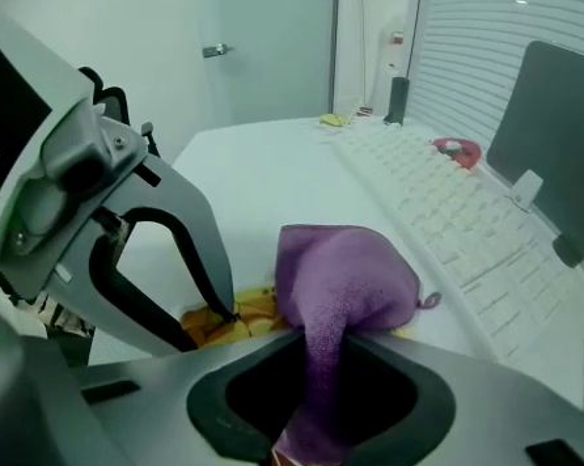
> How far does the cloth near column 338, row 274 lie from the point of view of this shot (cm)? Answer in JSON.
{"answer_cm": 11}
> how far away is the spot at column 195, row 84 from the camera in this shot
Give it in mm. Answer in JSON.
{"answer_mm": 1146}
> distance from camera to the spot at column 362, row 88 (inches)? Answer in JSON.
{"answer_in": 58}
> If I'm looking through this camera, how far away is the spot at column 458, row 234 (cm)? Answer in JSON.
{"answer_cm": 14}
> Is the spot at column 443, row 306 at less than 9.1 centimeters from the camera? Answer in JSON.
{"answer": false}
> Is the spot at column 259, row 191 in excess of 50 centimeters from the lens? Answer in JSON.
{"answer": false}
